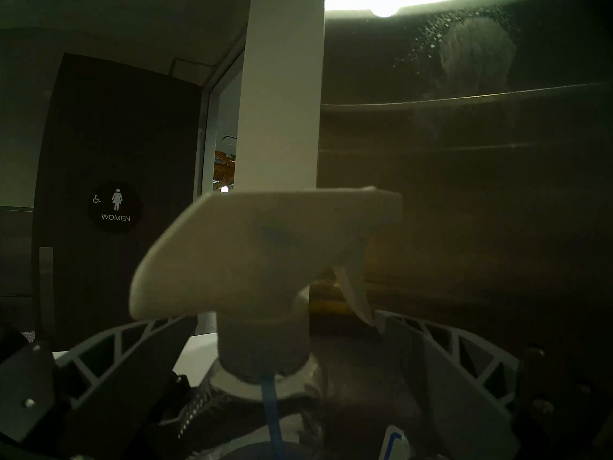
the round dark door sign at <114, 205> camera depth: 1437 mm
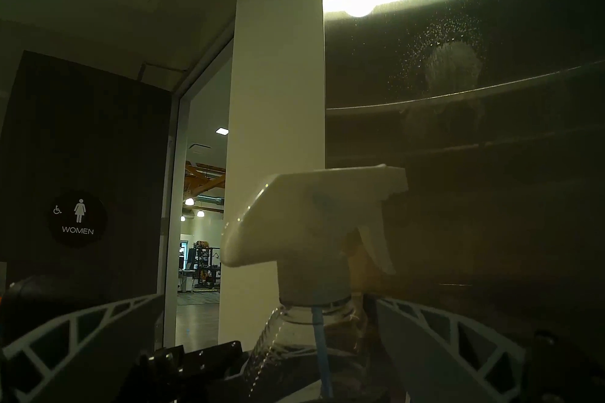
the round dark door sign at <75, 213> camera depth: 1488 mm
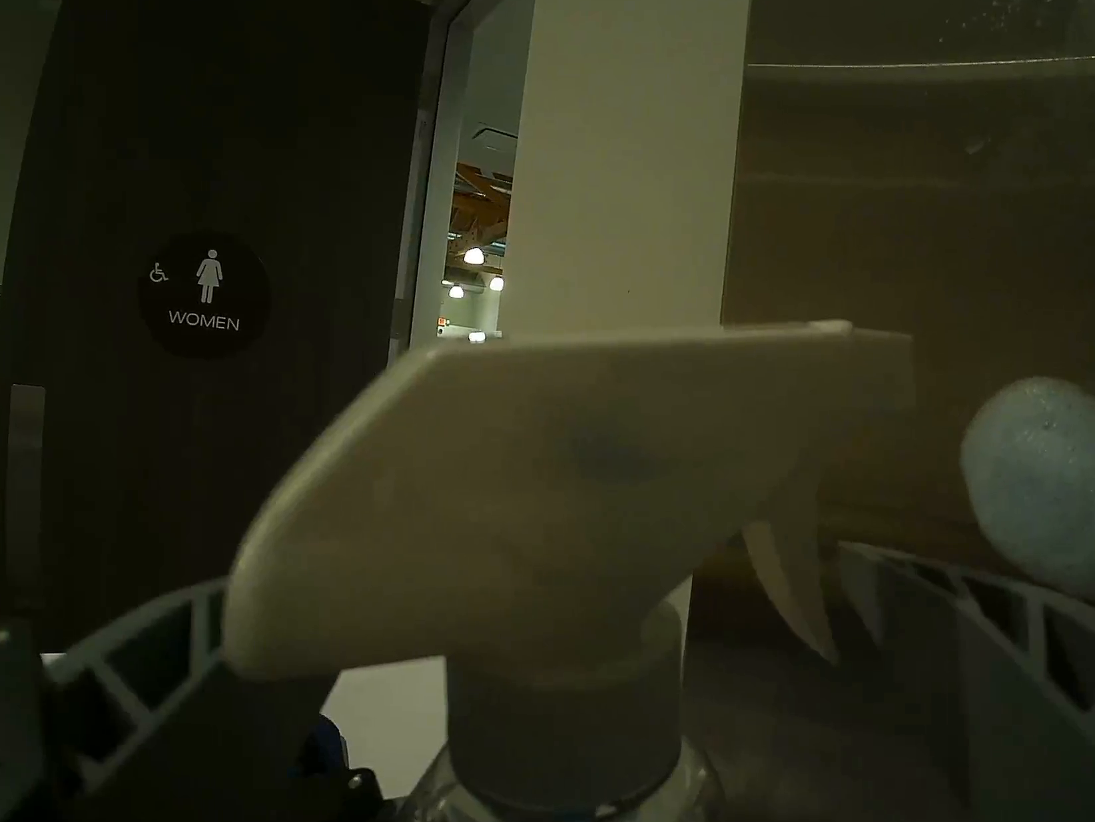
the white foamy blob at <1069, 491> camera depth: 110 mm
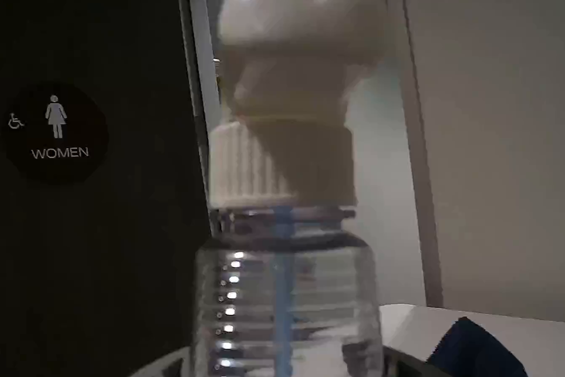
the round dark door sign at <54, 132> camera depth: 1118 mm
